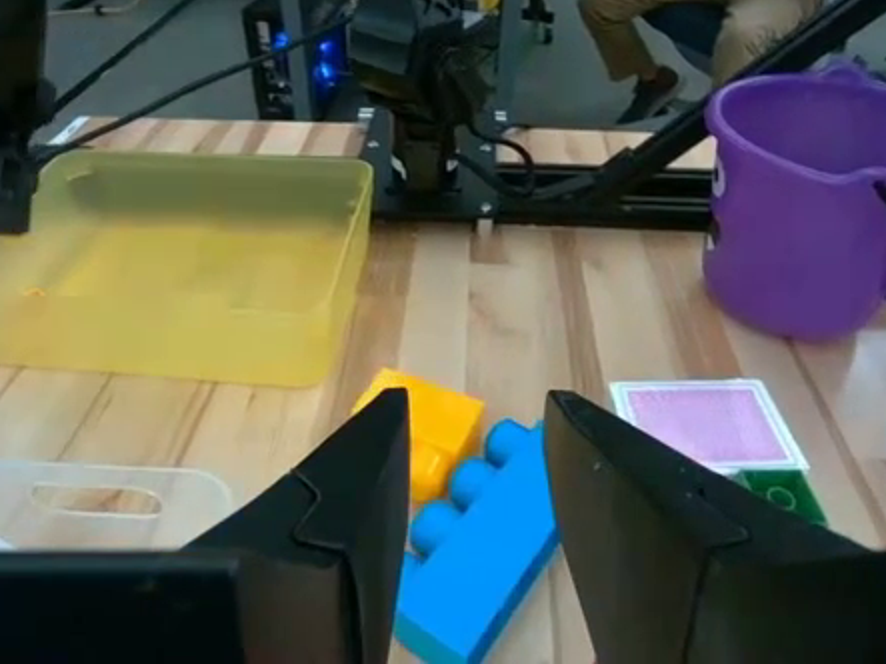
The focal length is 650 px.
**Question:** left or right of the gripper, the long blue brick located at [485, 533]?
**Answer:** right

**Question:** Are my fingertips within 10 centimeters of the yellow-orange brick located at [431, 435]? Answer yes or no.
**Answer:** no

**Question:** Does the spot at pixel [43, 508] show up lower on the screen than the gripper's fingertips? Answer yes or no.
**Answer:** yes

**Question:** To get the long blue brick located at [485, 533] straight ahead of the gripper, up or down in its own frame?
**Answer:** down

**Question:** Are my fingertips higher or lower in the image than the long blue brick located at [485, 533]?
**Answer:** higher

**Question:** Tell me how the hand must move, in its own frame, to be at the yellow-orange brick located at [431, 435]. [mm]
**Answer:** left: 7 millimeters, down: 124 millimeters and forward: 203 millimeters

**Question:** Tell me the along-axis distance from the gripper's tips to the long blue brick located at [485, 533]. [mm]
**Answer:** approx. 146 millimeters

